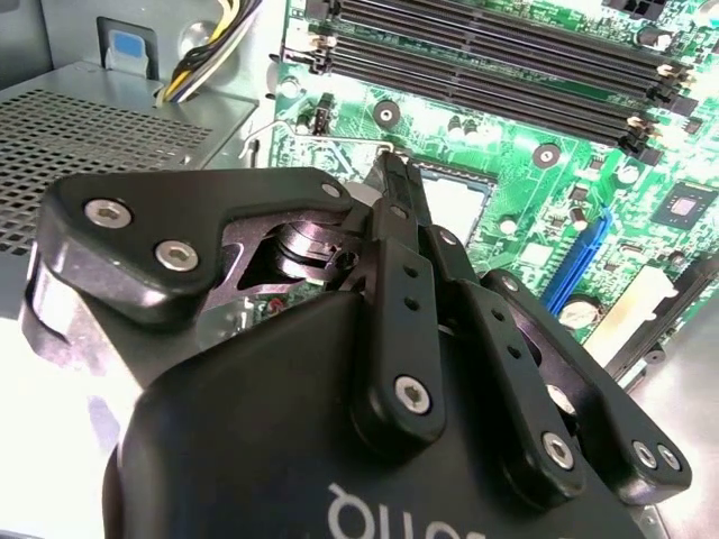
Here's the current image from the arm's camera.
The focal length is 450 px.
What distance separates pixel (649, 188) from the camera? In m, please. Close to 0.206 meters.
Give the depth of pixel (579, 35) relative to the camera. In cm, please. The depth is 16.9 centimeters.
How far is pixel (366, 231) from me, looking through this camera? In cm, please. Depth: 12.3 centimeters.
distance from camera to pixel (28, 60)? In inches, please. It's 7.7 inches away.
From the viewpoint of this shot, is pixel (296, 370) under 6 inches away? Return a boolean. True
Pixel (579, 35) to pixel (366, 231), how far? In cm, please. Approximately 12.3 centimeters.
